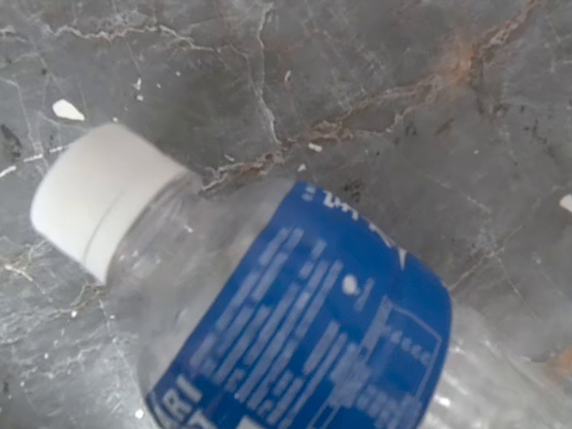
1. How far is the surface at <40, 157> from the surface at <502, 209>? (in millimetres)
roughly 145 millimeters
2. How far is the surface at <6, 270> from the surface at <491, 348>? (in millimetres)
roughly 156 millimeters
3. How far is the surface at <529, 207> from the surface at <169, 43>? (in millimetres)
roughly 123 millimeters
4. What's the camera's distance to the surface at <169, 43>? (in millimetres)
roughly 143 millimeters
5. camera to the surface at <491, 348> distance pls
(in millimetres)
roughly 145 millimeters
